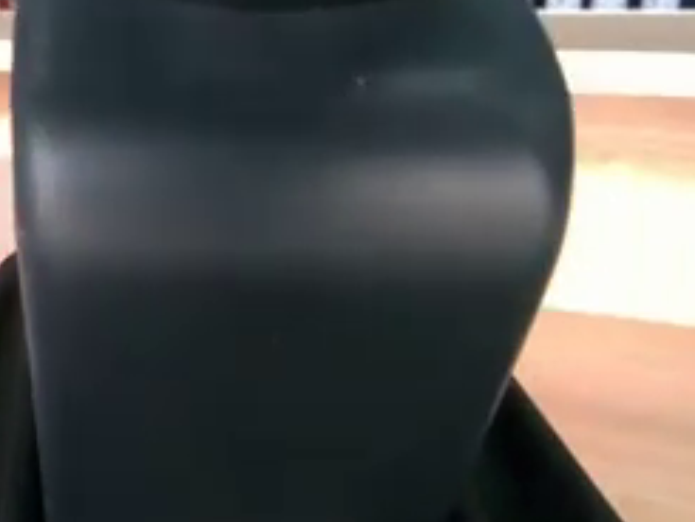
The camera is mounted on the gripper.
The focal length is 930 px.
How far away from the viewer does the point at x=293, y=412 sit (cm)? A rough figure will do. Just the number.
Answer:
7
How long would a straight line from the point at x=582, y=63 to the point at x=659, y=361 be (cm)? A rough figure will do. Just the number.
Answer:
19
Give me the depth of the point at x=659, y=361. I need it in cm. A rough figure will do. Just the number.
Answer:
56
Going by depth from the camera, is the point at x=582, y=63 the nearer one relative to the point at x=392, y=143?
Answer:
No.
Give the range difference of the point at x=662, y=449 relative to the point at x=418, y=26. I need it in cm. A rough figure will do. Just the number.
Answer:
42
